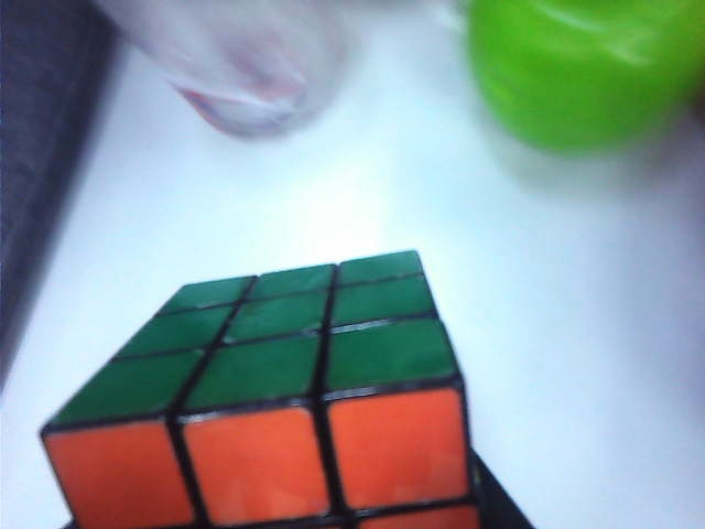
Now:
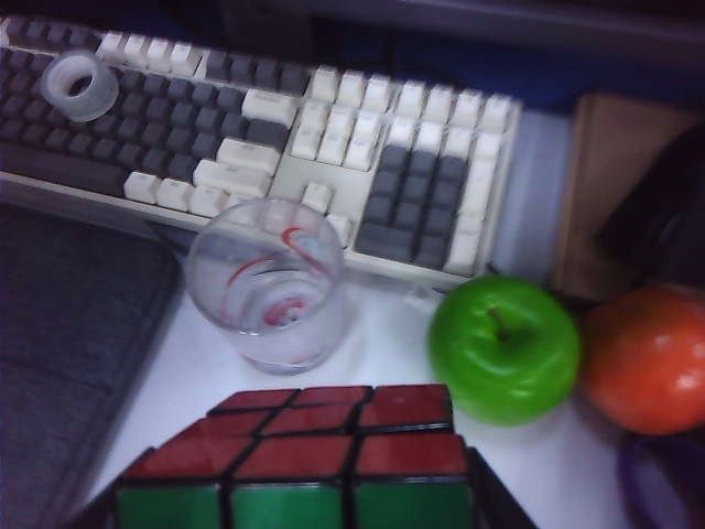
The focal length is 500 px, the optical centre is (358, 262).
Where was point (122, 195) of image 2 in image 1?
out of view
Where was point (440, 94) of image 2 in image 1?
out of view
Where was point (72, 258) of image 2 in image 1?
out of view
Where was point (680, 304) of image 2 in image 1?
out of view
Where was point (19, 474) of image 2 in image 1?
out of view
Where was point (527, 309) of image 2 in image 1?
out of view
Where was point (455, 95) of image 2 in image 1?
out of view
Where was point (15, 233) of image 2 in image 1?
out of view
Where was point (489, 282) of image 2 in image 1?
out of view
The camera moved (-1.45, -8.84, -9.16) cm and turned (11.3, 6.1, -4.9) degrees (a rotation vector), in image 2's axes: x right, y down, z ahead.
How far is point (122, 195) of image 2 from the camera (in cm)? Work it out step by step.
Same point in image 1: out of view, so can't triangulate
Depth ≈ 33.8 cm
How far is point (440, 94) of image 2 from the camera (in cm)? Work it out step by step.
Same point in image 1: out of view, so can't triangulate
Depth ≈ 34.0 cm
